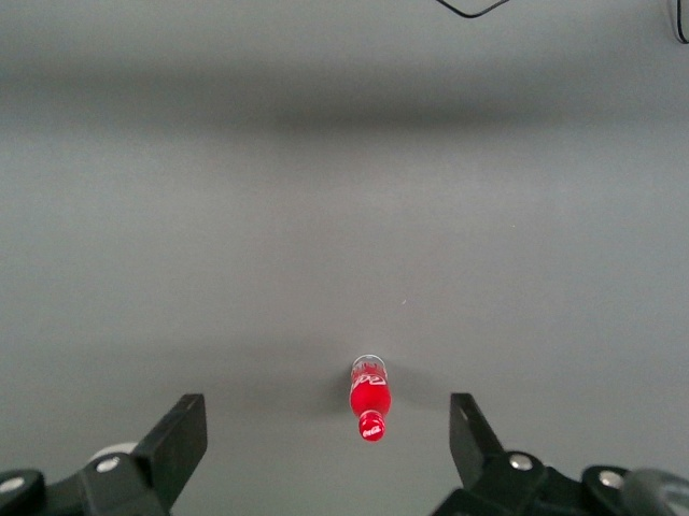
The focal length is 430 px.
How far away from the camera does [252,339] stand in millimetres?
638

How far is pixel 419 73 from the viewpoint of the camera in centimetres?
60.7

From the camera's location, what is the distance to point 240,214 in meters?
0.624

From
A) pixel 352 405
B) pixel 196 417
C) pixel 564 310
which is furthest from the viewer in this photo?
pixel 564 310

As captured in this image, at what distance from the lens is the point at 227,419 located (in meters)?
0.652

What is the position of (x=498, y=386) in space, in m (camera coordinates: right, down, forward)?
(0.222, 0.198, 0.643)

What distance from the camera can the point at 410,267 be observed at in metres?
0.629

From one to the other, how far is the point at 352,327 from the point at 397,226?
164 millimetres

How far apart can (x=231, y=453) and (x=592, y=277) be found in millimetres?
602

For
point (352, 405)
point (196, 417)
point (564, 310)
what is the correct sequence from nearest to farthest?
point (196, 417)
point (352, 405)
point (564, 310)

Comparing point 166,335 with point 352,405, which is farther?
point 166,335

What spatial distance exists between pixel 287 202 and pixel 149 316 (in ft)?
0.879

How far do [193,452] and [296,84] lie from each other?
0.567m

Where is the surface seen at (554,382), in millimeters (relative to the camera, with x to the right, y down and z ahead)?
(305, 191, 644)

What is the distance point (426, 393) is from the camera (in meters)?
0.648

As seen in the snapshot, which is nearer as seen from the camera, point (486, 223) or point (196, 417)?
point (196, 417)

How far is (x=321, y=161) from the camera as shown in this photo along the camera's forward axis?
2.029 ft

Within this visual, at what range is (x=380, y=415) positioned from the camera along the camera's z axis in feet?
1.751

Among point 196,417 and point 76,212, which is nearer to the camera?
point 196,417

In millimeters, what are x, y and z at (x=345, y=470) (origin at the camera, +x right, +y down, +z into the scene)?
(-9, 333, 661)

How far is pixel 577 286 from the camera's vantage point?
2.062 ft

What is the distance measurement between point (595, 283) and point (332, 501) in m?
0.521

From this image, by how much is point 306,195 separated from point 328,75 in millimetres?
172
